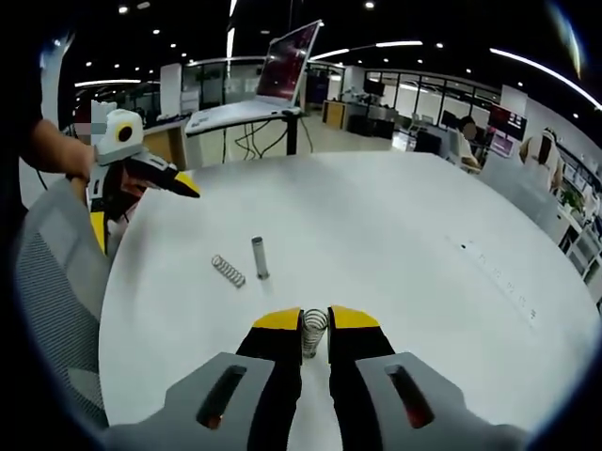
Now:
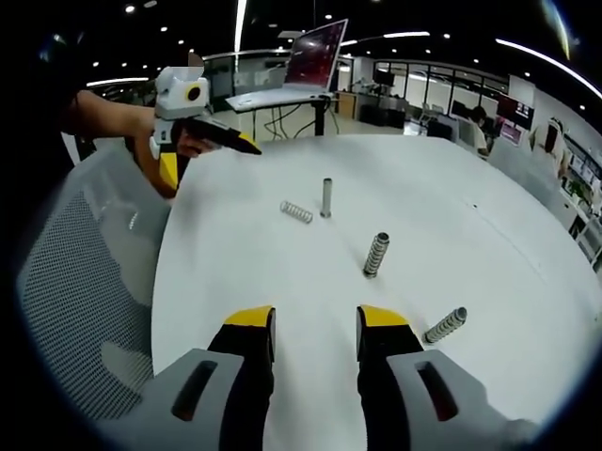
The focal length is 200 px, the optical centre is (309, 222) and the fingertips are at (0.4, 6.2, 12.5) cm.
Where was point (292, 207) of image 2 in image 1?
[224, 264]
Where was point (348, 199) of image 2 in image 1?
[303, 242]
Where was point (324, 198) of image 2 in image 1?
[257, 260]
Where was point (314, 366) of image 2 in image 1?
out of view
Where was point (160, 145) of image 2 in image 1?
[92, 200]
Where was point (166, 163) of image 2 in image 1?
[93, 224]
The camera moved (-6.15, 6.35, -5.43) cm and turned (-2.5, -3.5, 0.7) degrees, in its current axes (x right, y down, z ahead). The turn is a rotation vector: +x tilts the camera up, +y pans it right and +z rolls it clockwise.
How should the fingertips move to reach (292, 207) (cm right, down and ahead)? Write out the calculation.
Match in image 1: (224, 264)
Lens distortion: too large to triangulate
Estimated depth ≈ 29.2 cm
Right of the camera ≈ -2.6 cm
Down from the camera ≈ -2.3 cm
From the fingertips = (right, down, depth) - fingertips = (-2.6, -2.3, 29.2) - (0.4, 6.2, 12.5) = (-3.0, -8.5, 16.7) cm
Is that point where the fingertips would close? no
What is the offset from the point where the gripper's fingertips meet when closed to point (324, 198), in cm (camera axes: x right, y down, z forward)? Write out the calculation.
Match in image 1: (257, 260)
Lens distortion: small
With the camera's turn undone = (257, 260) rotated by (2.5, 3.5, -0.7) degrees = (271, 251)
Disparity in x = 271 - 324 = -53 px
Pixels from centre = 271 - 309 = -38 px
Depth = (focal length · move right - pixels from centre · move ahead) / disparity = (200 · (-6.15) - (-38) · (-5.43)) / (-53) = (-1230 - 206.34) / (-53) = -1436.34 / (-53) = 27.1 cm
Right of the camera = (x - centre x) · depth / focal length = (324 - 309) · 27.1 / 200 = 2.0 cm
Down from the camera = (y - centre y) · depth / focal length = (198 - 222) · 27.1 / 200 = -3.3 cm
From the fingertips = (right, down, depth) - fingertips = (2.0, -3.3, 27.1) - (0.4, 6.2, 12.5) = (1.6, -9.5, 14.6) cm
Is that point where the fingertips would close? no
